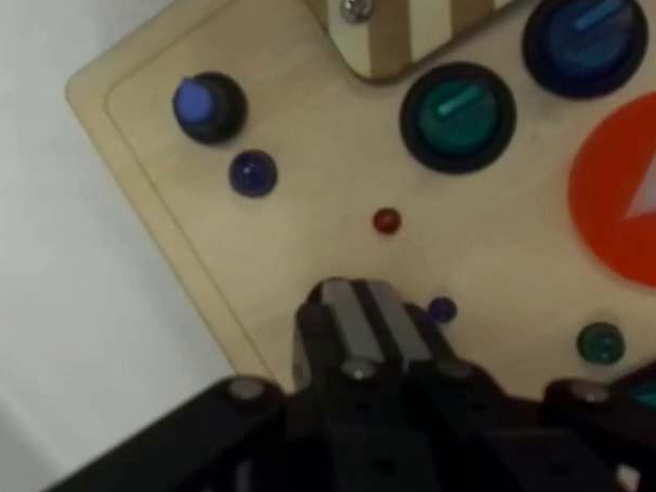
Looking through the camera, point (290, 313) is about 174 millimeters away.
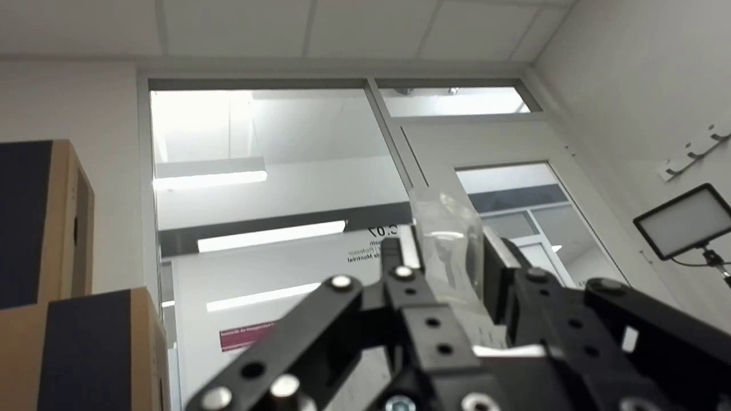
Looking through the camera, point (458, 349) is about 88 millimeters away.
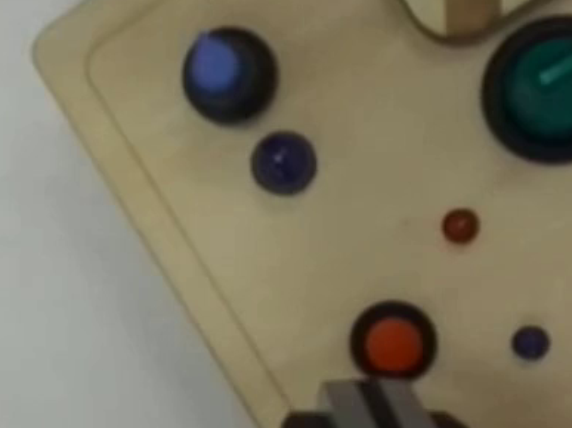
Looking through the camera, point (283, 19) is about 182 millimeters away.
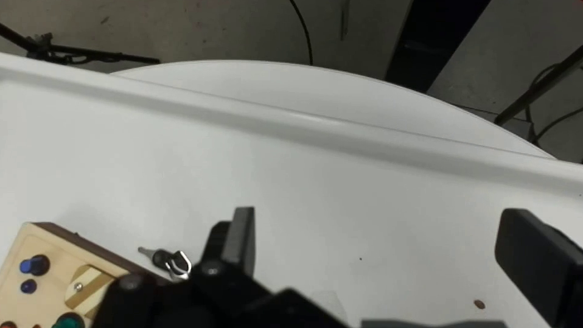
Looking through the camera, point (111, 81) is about 362 millimeters away.
